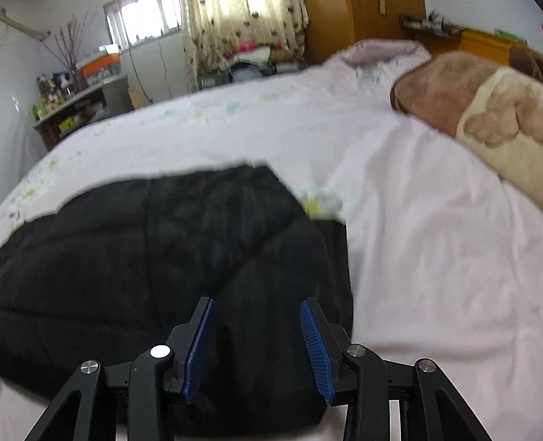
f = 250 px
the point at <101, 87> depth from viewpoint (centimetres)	116.1
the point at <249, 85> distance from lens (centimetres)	94.5
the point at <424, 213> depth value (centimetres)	27.5
